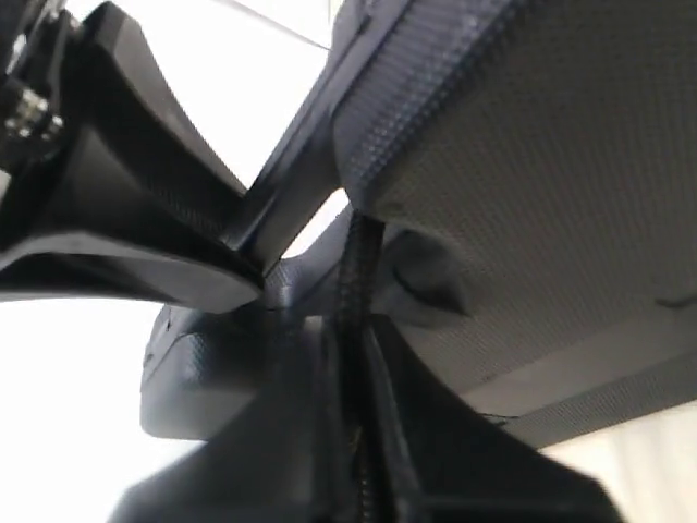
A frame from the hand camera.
Which of these is closer to the viewer: the surface at (633, 451) or the surface at (366, 265)?
surface at (366, 265)
depth of the surface at (288, 38)
Give it in centimeters. Roughly is fine.
66
Depth check: which is nearer the camera, the surface at (364, 160) or the surface at (520, 59)?
surface at (520, 59)
The surface at (355, 355) — depth, in centimeters? Roughly is fine.
10
